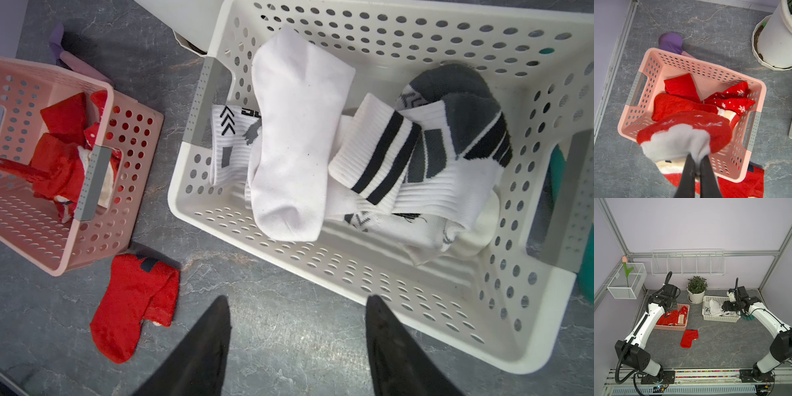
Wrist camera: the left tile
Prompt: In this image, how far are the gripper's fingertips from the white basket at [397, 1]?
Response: 0.205 m

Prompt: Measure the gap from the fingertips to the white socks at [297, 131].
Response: 0.142 m

